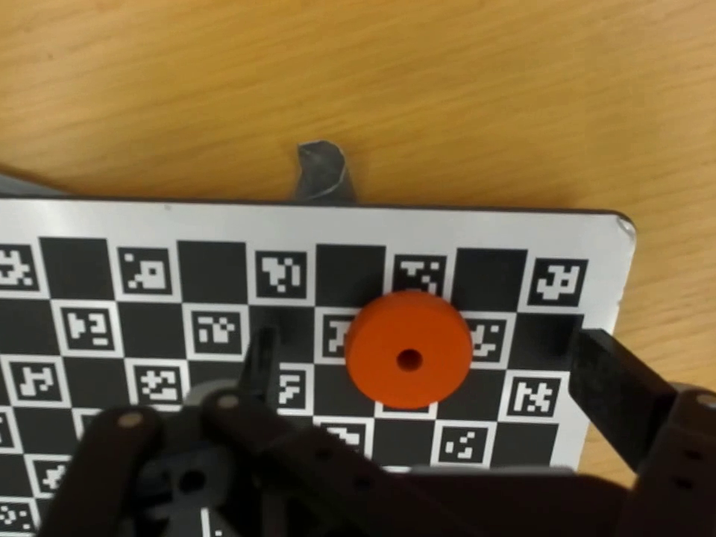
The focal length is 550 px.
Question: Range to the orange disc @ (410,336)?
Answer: 15.7 centimetres.

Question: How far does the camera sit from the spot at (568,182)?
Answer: 17.2 centimetres.

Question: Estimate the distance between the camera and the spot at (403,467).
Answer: 18.9 centimetres.

